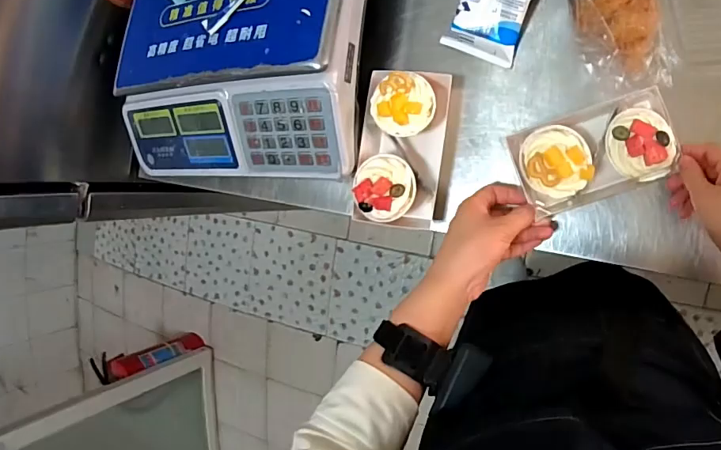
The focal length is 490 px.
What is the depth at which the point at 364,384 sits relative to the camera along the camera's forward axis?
372 millimetres

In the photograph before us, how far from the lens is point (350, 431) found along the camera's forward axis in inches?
13.78

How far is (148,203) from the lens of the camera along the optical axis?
0.694 meters

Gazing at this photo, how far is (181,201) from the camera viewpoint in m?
0.680

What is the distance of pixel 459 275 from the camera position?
0.396 m

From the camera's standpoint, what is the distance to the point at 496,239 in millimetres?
402

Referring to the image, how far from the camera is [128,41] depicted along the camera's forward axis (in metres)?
0.541

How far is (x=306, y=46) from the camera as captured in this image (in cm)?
42.8

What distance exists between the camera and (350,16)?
45.2cm

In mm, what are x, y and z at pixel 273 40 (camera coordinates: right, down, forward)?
(-92, -174, 442)

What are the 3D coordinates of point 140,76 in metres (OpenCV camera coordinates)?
(-0.275, -0.174, 0.525)
